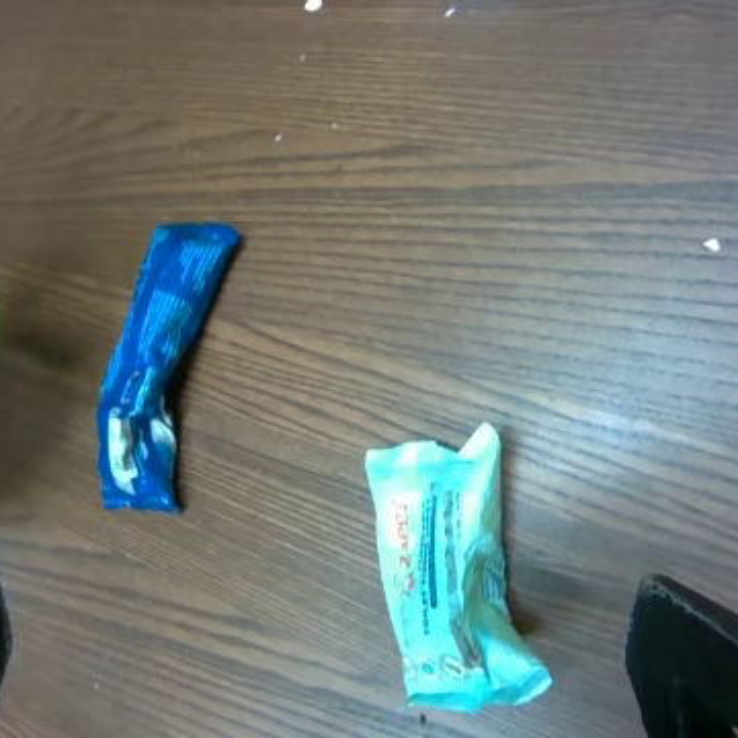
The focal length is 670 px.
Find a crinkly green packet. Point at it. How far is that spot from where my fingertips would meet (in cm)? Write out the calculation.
Where the fingertips would meet: pixel (312, 610), depth: about 9.5 cm
Crinkly green packet: pixel (472, 667), depth: about 27.8 cm
Ahead = object depth - fingertip depth = 27.8 - 9.5 = 18.3 cm
Right of the fingertips: about 6.7 cm
Down from the fingertips: about 9.2 cm
Straight-line distance = sqrt(ahead^2 + right^2 + down^2) = sqrt(18.3^2 + 6.7^2 + 9.2^2) = 21.6 cm
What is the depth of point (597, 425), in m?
0.32
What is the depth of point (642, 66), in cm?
33.2
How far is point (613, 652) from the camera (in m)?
0.30
